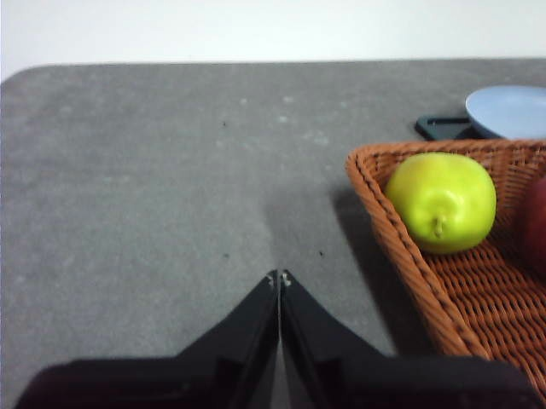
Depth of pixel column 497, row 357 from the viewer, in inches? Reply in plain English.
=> Pixel column 497, row 357 is at a depth of 8.5 inches.
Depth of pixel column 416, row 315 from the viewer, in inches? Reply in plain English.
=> Pixel column 416, row 315 is at a depth of 10.0 inches.
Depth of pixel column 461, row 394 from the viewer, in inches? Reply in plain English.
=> Pixel column 461, row 394 is at a depth of 2.0 inches.
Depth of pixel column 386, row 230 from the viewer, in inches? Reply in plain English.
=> Pixel column 386, row 230 is at a depth of 8.9 inches.
